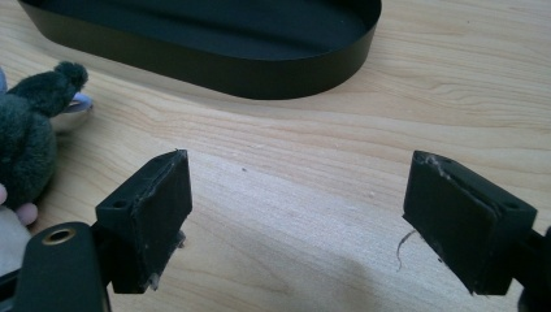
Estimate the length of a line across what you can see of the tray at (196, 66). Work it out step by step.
True span ~ 21.1 cm
Opposite edges: (78, 50), (368, 50)
Apparent span = 368 - 78 = 290 px
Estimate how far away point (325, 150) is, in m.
0.158
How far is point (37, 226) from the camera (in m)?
0.131
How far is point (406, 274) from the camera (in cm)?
11.9
